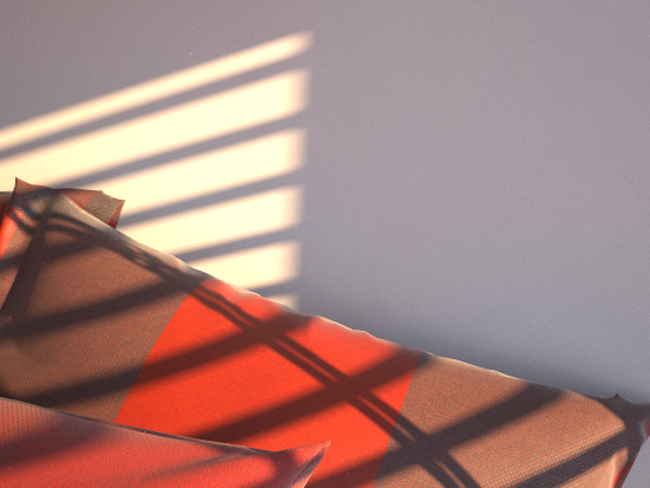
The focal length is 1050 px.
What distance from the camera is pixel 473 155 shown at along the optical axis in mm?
1184

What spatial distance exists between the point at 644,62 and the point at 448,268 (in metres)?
0.32

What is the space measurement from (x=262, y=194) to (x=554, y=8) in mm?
421

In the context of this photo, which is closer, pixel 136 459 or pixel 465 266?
pixel 136 459

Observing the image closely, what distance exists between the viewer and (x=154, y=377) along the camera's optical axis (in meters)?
1.03

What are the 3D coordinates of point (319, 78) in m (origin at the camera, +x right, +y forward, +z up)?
(-0.01, 1.24, 0.19)

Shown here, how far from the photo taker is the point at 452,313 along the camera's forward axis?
4.06 ft

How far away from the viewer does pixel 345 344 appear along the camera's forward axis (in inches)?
42.7

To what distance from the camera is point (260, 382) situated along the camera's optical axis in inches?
40.5

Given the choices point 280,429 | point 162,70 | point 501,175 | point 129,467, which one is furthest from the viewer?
point 162,70

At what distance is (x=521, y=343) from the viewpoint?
1209mm

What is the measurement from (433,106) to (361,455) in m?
0.42

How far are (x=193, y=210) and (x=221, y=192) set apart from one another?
2.0 inches

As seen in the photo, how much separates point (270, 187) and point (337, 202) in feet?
0.30

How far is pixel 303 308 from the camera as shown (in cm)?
132

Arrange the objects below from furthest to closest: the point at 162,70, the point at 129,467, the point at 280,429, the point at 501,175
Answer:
the point at 162,70
the point at 501,175
the point at 280,429
the point at 129,467

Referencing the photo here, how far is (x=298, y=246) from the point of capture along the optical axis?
1307 millimetres

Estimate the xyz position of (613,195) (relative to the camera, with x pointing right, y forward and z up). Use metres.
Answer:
(0.31, 1.13, 0.05)

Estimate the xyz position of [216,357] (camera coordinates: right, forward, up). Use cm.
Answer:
(-11, 105, -11)

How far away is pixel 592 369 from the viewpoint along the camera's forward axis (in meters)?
1.18

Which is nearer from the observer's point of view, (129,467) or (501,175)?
(129,467)

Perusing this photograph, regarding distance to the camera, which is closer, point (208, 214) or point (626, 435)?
point (626, 435)
